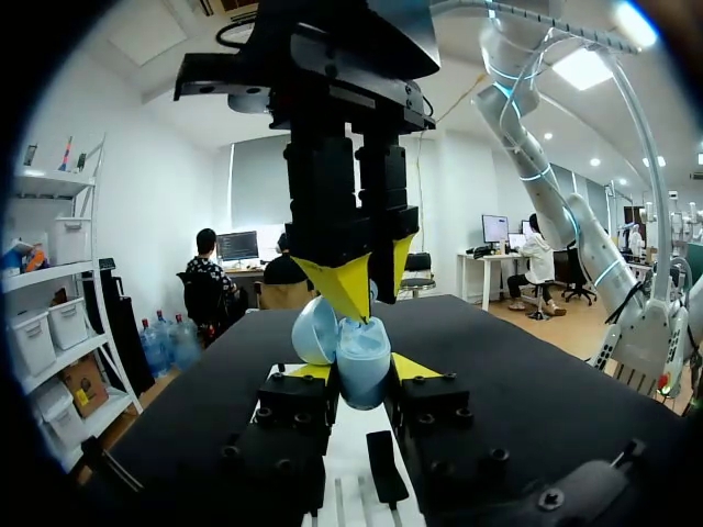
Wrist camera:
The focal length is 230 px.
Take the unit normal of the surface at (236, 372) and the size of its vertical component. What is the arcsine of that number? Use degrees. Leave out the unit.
90
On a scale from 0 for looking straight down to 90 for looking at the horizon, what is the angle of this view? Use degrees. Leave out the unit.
84
